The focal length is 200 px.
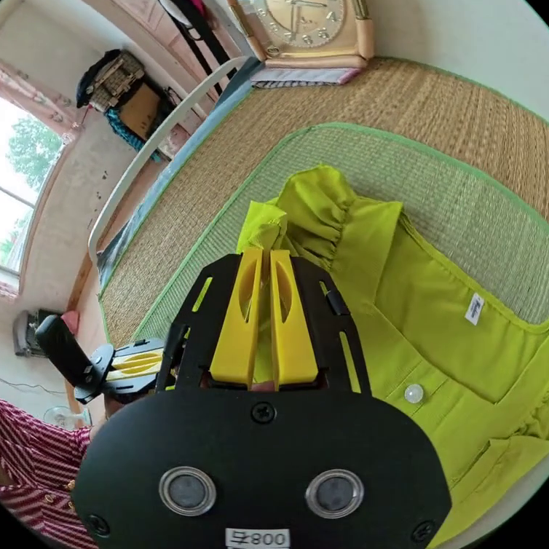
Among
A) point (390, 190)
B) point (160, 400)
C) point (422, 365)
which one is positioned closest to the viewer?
point (160, 400)

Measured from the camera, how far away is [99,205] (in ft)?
6.588

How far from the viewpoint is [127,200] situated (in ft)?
6.926

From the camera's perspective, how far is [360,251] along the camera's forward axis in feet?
0.702

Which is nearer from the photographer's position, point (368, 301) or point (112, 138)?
point (368, 301)

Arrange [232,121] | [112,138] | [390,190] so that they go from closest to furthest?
[390,190], [232,121], [112,138]

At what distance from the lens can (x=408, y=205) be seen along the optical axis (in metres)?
0.213

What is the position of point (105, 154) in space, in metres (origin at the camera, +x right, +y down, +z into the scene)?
(-2.049, -1.403, 1.645)

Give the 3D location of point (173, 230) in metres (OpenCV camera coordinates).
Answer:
(-0.230, -0.098, 0.421)

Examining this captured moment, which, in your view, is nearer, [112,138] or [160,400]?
[160,400]

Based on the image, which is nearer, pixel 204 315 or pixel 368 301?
pixel 204 315

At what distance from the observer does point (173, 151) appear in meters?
1.550

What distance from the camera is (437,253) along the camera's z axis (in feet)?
0.608

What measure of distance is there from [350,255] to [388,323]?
0.085 m

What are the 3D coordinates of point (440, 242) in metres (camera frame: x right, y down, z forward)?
(0.191, -0.032, 0.188)

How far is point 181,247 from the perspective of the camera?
392 millimetres

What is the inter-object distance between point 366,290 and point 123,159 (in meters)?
2.985

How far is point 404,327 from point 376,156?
231 mm

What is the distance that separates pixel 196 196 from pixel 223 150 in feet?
0.432

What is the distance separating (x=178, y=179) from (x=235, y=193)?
24.6 cm

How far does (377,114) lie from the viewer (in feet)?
0.831

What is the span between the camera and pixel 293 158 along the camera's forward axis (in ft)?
1.023

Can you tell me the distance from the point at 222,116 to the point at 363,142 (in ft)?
1.428
